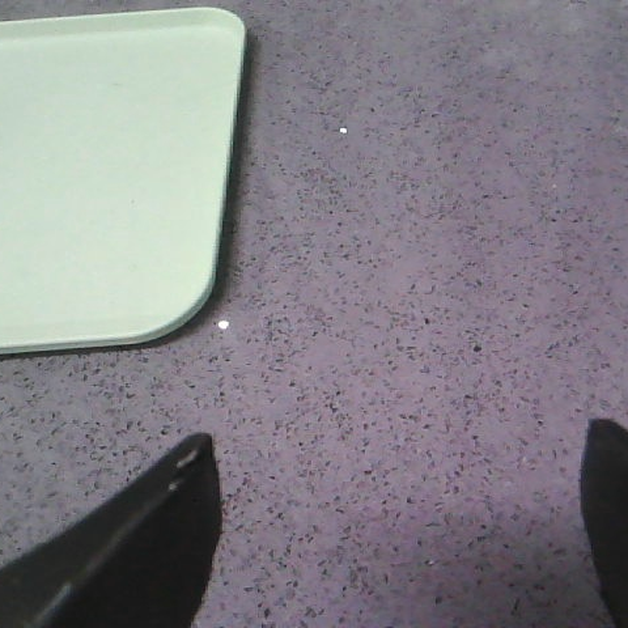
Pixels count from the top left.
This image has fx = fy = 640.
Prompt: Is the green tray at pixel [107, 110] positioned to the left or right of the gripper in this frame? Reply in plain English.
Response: Relative to my fingers, the green tray is on my left.

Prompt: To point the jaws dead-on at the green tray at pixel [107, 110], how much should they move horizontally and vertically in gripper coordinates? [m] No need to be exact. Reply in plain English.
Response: The in-plane displacement from the gripper axis to the green tray at pixel [107, 110] amounts to 0.18 m left and 0.04 m up.

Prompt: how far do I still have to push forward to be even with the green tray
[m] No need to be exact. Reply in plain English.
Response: To be level with the green tray, the gripper must still advance 0.31 m.

